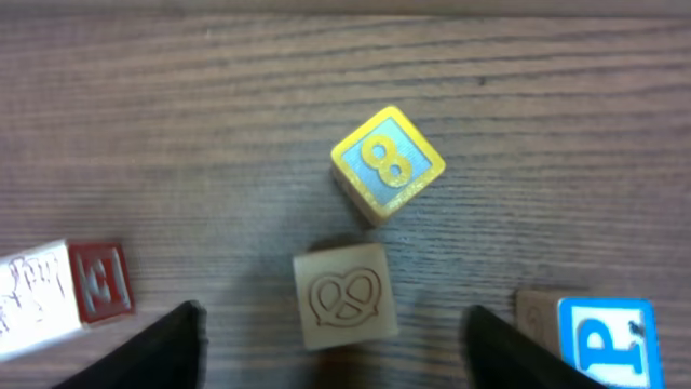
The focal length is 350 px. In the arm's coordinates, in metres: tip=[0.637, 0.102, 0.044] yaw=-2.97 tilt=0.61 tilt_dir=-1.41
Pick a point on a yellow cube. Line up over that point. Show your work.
Yellow cube: at (387, 162)
Where the gripper would land: (341, 312)
Error right in the image ≈ 0.016 m
Error up in the image ≈ 0.049 m
Image right, in the arm's axes = (cos(yaw), sin(yaw)) = (cos(-2.97), sin(-2.97)) = (-0.985, -0.171)
Image up, in the arm's axes = (-sin(yaw), cos(yaw)) = (0.171, -0.985)
Move = error right · image right + error up · image up = 0.016 · (-0.985, -0.171) + 0.049 · (0.171, -0.985) = (-0.007, -0.051) m
New position = tip + move = (0.637, 0.102) + (-0.007, -0.051) = (0.630, 0.051) m
Distance to move = √((-0.007)² + (-0.051)²) = 0.051 m
Already lined up (within 0.02 m)? 0.051 ≥ 0.02, so no
